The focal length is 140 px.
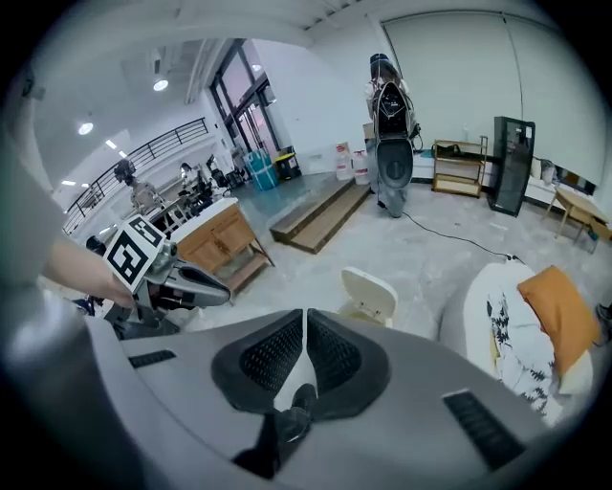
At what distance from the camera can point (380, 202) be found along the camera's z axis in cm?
168.8

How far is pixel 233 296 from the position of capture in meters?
1.30

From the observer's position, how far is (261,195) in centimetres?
293.5

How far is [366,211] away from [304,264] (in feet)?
3.48

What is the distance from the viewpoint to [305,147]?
2.87 m

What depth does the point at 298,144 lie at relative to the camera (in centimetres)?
291.9

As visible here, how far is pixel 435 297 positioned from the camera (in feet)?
2.36

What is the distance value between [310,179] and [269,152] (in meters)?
2.56

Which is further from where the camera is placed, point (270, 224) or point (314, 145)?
point (314, 145)

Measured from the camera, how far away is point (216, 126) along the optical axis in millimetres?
4627

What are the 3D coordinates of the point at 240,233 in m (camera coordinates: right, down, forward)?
(-0.549, -0.074, 1.133)

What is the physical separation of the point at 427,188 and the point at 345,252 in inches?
68.98

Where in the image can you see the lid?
[370,293]

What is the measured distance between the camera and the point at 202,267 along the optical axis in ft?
3.14

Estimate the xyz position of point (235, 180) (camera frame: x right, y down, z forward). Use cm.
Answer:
(-327.5, -287.4, 597.2)

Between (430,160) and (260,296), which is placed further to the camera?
(430,160)

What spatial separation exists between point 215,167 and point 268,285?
7723 mm

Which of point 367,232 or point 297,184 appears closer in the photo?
point 367,232
